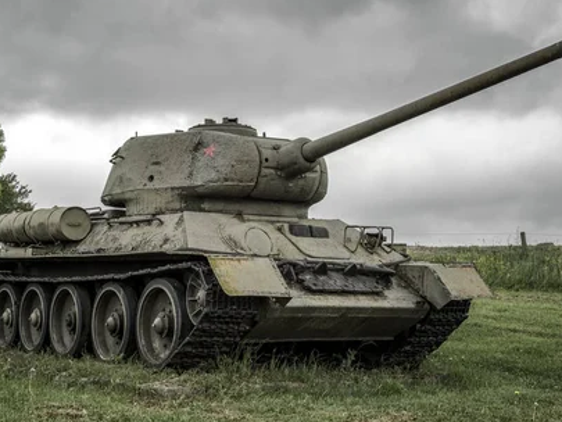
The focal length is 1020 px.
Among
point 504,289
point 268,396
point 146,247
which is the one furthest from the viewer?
point 504,289

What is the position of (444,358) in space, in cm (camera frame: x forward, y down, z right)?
(1450, 209, 232)

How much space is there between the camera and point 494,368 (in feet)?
44.0

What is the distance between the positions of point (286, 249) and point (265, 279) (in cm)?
158

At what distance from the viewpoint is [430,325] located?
1292cm

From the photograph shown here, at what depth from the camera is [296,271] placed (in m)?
11.8

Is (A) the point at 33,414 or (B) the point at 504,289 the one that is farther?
(B) the point at 504,289

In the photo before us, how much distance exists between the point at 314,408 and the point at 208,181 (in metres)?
4.32

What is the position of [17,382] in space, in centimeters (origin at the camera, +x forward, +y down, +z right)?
(1084, 184, -284)

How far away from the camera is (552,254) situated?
2616cm

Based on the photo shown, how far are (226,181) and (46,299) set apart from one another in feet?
12.4

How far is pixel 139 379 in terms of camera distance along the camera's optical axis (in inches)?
415

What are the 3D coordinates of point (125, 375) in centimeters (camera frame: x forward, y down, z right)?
(1081, 176, -166)

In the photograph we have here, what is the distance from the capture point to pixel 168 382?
10.3m

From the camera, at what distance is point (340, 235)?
1338 cm

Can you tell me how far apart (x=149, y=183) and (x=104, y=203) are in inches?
57.8

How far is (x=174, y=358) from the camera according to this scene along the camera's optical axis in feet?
36.9

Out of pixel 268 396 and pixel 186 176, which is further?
pixel 186 176

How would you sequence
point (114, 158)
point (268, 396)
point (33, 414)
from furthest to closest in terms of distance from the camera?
point (114, 158)
point (268, 396)
point (33, 414)

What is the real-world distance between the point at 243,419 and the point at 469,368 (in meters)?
5.44

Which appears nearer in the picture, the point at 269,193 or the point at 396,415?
the point at 396,415

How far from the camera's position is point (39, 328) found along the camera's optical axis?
14.9 meters

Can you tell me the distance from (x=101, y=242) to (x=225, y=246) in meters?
2.31
